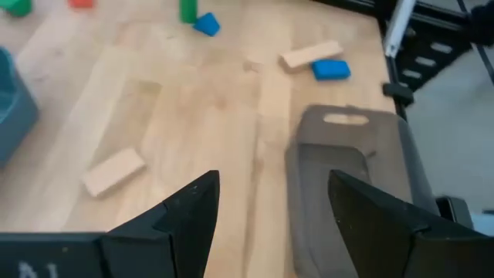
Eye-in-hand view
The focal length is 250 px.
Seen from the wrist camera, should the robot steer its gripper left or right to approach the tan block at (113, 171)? left
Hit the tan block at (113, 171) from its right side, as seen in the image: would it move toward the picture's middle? no
